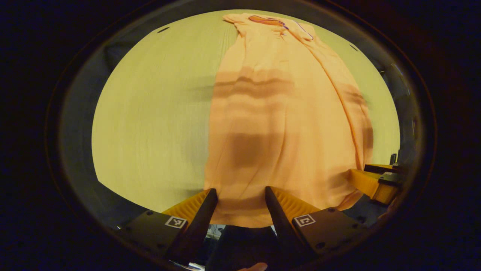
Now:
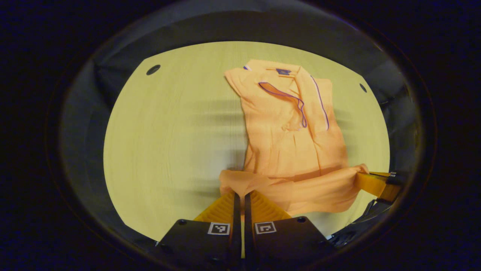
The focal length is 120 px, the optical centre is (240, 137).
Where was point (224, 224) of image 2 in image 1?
on the gripper
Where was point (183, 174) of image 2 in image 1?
[172, 62]
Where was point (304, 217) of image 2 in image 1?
on the gripper
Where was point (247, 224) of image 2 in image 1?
on the gripper
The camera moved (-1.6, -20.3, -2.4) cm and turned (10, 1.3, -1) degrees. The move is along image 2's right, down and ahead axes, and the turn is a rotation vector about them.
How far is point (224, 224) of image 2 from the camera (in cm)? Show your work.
In image 1: it moves with the camera, so can't triangulate
Depth ~ 6.5 cm
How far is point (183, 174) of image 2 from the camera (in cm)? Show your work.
In image 1: (172, 62)
Lens distortion: too large to triangulate
Depth ~ 19.5 cm
